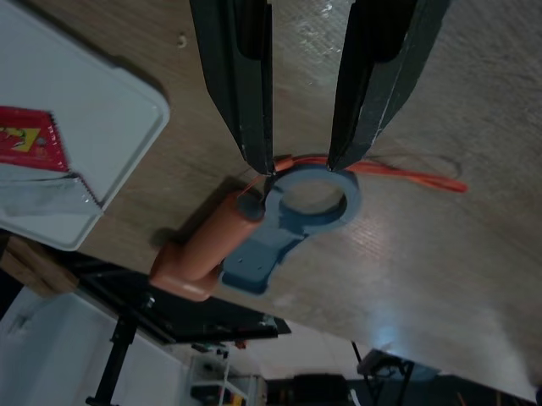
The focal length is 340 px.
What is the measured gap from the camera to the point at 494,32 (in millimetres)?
137

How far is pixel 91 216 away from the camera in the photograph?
271 mm

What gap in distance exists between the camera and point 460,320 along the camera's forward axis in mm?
422

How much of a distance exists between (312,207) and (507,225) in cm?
14.7

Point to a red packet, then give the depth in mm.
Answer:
[30, 139], 200 mm

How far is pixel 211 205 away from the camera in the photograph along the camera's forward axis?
0.253 m

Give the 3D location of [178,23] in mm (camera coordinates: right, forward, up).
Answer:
(-41, 147, 83)

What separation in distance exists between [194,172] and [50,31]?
0.345 feet

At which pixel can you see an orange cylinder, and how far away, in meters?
[207,249], 0.276 meters

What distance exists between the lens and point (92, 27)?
151mm

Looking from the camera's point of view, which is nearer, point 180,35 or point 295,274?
point 180,35

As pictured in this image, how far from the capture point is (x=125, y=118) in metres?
0.190

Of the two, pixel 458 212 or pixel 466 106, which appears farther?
pixel 458 212

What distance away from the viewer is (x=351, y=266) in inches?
12.50

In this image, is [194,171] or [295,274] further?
[295,274]

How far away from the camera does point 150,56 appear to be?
0.523ft

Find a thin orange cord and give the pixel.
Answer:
[406,176]

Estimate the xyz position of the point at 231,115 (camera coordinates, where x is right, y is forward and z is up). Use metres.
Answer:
(-0.009, 0.076, 0.022)

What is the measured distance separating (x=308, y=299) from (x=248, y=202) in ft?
0.660

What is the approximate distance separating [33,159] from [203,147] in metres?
0.113
